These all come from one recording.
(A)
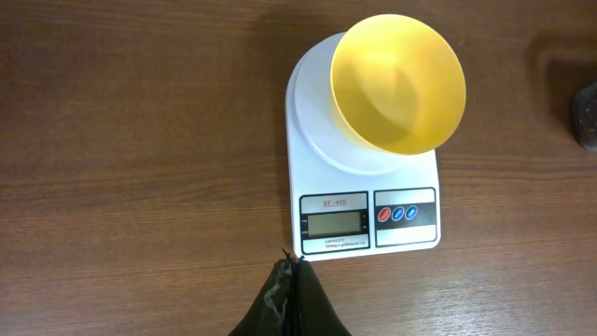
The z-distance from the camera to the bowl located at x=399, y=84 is 29.2 cm.
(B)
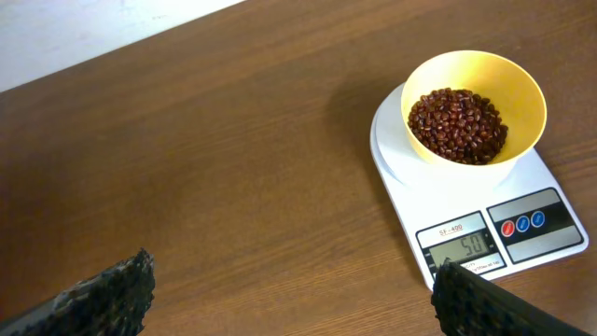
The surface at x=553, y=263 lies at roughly 28.8 cm from the camera.
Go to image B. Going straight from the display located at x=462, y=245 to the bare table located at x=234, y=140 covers 28.8 cm.
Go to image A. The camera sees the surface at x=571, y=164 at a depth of 37.4 cm.
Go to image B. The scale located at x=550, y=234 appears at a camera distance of 28.2 cm.
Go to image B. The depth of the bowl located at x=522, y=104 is 27.8 cm.
